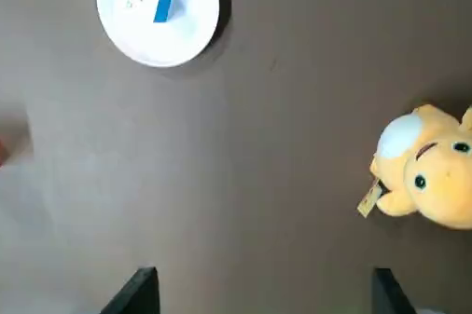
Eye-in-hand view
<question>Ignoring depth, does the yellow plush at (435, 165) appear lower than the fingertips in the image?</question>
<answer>Nope.</answer>
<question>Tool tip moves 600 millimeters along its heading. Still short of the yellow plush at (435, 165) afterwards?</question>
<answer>Nope.</answer>
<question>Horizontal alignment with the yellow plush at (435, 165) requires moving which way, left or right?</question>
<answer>Right.</answer>
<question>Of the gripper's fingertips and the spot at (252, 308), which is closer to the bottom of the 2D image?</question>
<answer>The spot at (252, 308).</answer>
